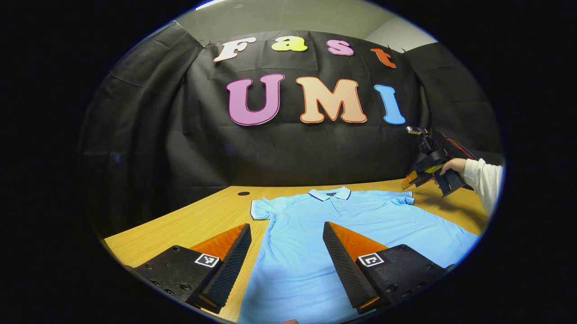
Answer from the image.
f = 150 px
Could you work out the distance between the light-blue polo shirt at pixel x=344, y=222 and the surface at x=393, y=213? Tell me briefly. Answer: About 14.1 centimeters apart.
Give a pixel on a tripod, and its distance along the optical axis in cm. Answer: I'd need a view that shows the tripod, and this one doesn't.
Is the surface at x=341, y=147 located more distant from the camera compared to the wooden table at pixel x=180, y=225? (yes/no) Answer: Yes.
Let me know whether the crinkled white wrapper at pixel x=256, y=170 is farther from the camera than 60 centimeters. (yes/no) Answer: There isn't a crinkled white wrapper in this view.
